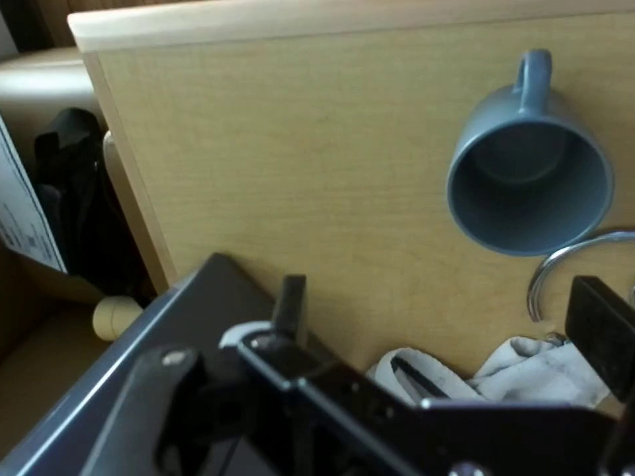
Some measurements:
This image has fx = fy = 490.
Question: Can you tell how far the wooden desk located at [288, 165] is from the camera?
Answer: 40.2 cm

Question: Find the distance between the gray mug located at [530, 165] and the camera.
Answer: 34.3 cm

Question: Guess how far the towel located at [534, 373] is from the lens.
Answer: 42.5 cm

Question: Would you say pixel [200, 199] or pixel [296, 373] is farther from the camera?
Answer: Pixel [200, 199]

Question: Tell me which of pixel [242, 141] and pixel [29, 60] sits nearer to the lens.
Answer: Pixel [242, 141]

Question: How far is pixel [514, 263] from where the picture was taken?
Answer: 39.4 cm

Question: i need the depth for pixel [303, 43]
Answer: 34.6 cm

